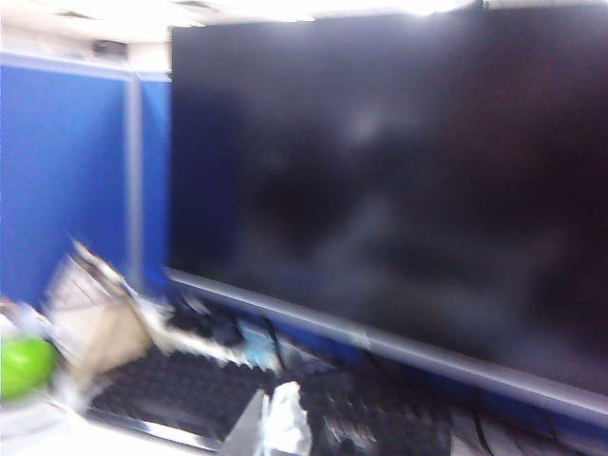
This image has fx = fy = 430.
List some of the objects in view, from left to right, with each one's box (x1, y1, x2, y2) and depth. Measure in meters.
1. green ball: [0, 338, 56, 400]; 0.529 m
2. black keyboard: [87, 349, 276, 449]; 0.539 m
3. black computer monitor: [169, 6, 608, 423]; 0.420 m
4. black keyboard: [299, 370, 451, 456]; 0.506 m

